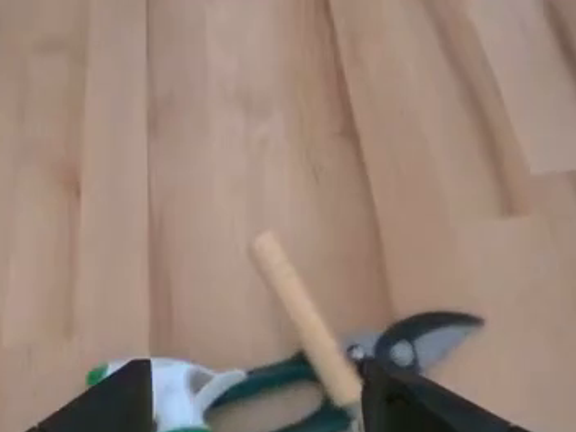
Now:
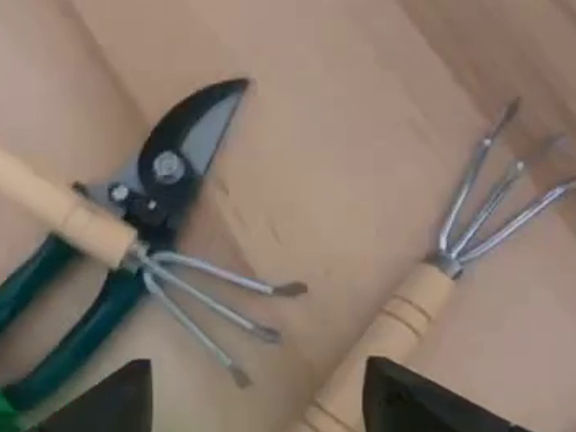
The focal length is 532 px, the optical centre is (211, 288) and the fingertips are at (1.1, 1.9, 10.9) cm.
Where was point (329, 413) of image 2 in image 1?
out of view
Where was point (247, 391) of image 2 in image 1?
out of view
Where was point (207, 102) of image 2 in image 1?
[444, 321]
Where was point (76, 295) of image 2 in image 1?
[287, 406]
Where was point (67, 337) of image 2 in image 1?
out of view
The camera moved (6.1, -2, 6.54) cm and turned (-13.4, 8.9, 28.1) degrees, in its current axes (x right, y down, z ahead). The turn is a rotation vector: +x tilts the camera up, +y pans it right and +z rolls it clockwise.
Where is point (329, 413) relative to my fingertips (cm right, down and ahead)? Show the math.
Same point in image 1: out of view, so can't triangulate
Depth: about 18.6 cm
Right of the camera = (x - centre x) * depth / focal length = (329 - 211) * 18.6 / 532 = 4.1 cm
Down from the camera = (y - centre y) * depth / focal length = (413 - 288) * 18.6 / 532 = 4.4 cm
Offset = (right, down, depth) - fingertips = (4.1, 4.4, 18.6) - (1.1, 1.9, 10.9) = (3.0, 2.5, 7.7) cm
Would the fingertips close on that exact spot? no
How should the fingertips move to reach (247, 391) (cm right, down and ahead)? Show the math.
Same point in image 1: out of view, so can't triangulate
Depth: about 20.8 cm
Right of the camera = (x - centre x) * depth / focal length = (247 - 211) * 20.8 / 532 = 1.4 cm
Down from the camera = (y - centre y) * depth / focal length = (391 - 288) * 20.8 / 532 = 4.0 cm
Offset = (right, down, depth) - fingertips = (1.4, 4.0, 20.8) - (1.1, 1.9, 10.9) = (0.3, 2.1, 9.9) cm
Would the fingertips close on that exact spot? no
